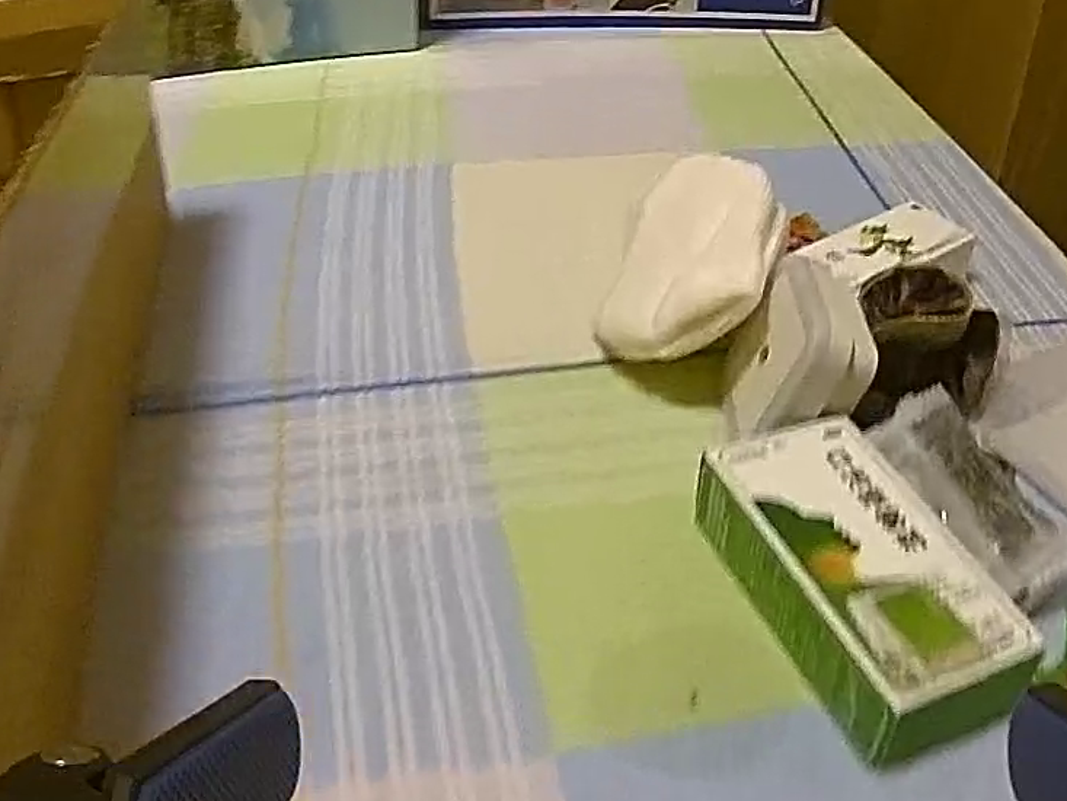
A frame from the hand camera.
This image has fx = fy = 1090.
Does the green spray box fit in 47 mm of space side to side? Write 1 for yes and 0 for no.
0
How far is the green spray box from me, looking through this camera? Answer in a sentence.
It's about 294 mm away.
